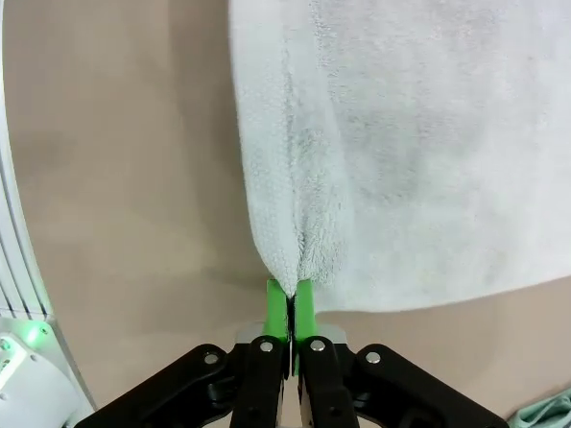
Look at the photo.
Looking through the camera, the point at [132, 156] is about 149 mm away.
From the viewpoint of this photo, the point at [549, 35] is 136 mm away.
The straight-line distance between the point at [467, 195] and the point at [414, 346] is 115 mm.
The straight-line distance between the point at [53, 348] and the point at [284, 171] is 403 mm.
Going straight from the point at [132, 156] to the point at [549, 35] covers 233 mm.
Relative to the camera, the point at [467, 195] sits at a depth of 155 mm.
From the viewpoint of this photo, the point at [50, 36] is 122 mm away.
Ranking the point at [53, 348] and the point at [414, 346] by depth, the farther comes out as the point at [53, 348].
